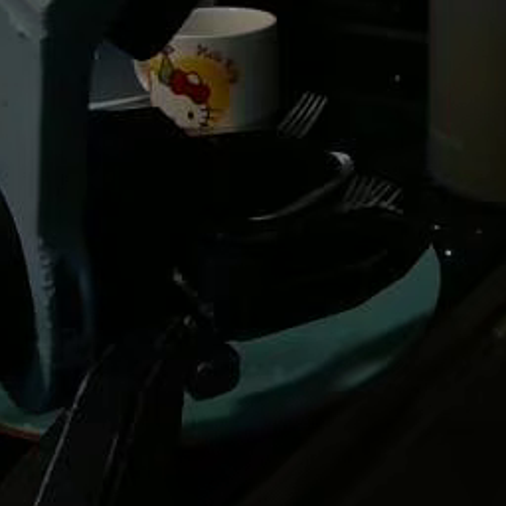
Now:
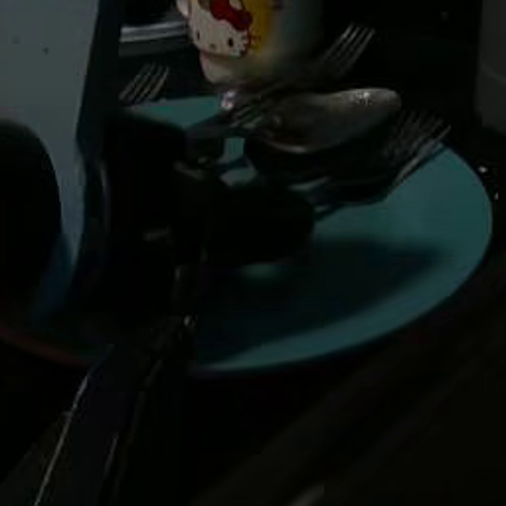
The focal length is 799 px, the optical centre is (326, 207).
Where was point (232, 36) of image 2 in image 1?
[191, 109]
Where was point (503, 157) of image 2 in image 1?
[455, 213]
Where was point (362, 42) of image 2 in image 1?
[316, 110]
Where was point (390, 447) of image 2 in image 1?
[355, 502]
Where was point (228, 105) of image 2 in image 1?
hidden
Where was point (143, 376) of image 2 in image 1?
on the gripper
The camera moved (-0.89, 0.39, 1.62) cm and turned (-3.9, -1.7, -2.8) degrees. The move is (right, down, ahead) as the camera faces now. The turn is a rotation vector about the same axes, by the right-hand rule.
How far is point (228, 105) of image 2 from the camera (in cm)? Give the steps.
Match in image 1: hidden, so can't triangulate
Estimated depth ≈ 41.6 cm
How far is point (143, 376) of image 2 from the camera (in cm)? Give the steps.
Match in image 1: it moves with the camera, so can't triangulate
Estimated depth ≈ 8.7 cm
